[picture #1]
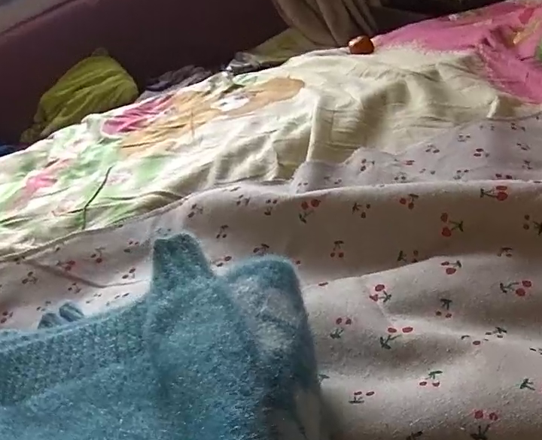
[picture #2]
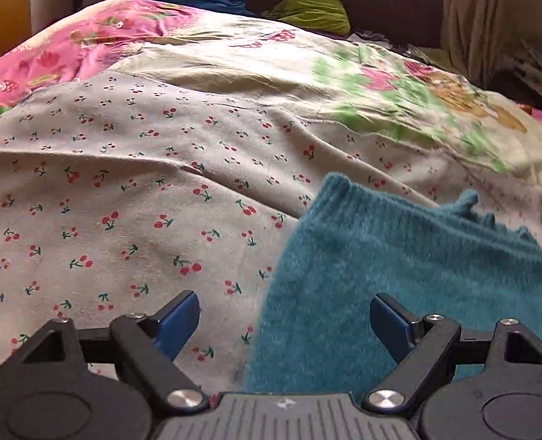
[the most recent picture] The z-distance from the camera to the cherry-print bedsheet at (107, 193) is 9.9 in.
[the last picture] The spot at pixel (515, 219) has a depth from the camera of 14.3 in.
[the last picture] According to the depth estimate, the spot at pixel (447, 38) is 57.5 in from the camera.
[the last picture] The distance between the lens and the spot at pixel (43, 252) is 8.3 in.
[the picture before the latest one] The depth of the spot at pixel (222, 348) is 8.0 in.
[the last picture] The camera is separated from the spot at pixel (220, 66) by 18.3 in.
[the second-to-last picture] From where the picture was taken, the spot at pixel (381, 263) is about 13.8 in away.
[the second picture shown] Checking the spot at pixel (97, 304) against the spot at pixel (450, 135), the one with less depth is the spot at pixel (97, 304).
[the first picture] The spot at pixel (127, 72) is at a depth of 71.5 in.
